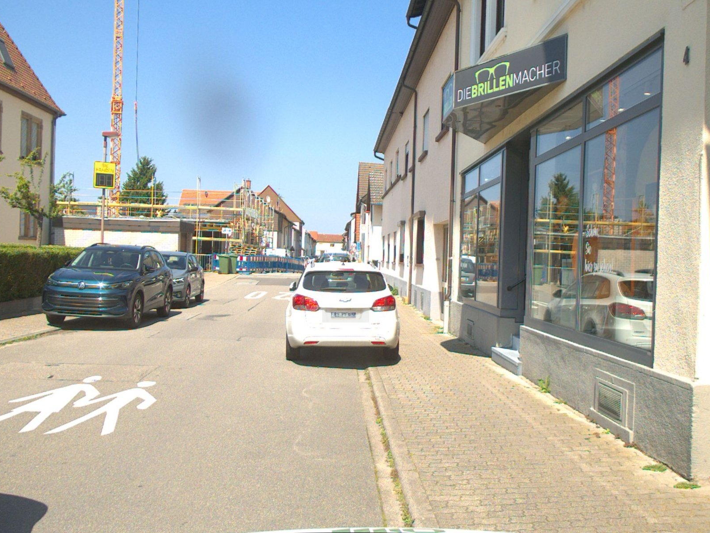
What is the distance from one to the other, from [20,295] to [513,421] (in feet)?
44.7

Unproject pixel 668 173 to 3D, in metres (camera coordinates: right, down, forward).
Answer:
(2.44, -0.69, 5.60)

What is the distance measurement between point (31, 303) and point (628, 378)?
1465cm

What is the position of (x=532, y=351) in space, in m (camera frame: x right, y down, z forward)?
(2.29, 1.04, 9.25)

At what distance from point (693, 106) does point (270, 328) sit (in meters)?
11.3

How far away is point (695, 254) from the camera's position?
518 centimetres

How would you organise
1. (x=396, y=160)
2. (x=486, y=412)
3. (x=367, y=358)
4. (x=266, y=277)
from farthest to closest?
(x=266, y=277) → (x=396, y=160) → (x=367, y=358) → (x=486, y=412)

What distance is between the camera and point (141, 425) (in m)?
6.60

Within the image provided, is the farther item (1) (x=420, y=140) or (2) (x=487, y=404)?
(1) (x=420, y=140)

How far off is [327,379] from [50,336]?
6248 mm

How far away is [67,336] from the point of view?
43.8 ft

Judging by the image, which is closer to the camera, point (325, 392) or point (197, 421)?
point (197, 421)

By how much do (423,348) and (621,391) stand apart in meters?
6.69

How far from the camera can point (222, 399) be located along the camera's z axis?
794 centimetres

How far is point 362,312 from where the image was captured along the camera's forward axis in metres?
10.6

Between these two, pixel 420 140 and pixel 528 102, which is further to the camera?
pixel 420 140

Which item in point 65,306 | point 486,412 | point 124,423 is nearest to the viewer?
point 124,423

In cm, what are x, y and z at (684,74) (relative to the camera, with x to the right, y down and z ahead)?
(246, -137, 537)

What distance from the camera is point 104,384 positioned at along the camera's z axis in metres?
8.46

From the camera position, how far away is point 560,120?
362 inches

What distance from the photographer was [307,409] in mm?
7617

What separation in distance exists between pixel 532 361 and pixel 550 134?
9.30 ft

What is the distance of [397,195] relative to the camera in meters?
30.8
